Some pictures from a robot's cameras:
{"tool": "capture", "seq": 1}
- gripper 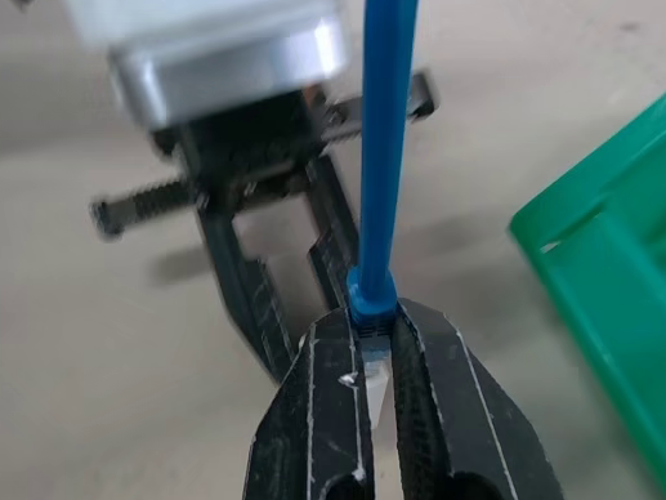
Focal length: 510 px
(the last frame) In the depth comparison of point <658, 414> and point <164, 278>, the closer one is point <658, 414>.
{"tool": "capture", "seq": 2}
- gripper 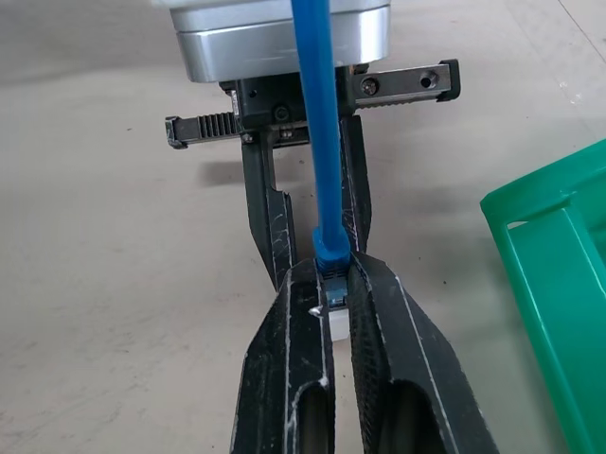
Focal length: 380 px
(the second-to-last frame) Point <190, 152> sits 13.1 cm from the camera.
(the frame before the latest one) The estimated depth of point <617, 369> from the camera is 12.9 cm.
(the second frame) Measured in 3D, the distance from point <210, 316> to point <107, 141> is 10.0 cm.
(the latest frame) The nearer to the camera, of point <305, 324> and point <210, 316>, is point <305, 324>.
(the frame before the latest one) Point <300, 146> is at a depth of 14.1 cm.
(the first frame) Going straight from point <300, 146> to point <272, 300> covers 4.4 cm.
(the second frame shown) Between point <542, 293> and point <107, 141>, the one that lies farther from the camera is point <107, 141>.
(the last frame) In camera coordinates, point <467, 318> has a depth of 15.1 cm.
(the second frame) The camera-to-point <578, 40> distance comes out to 24.1 cm.
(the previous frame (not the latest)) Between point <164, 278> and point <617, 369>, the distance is 13.7 cm.
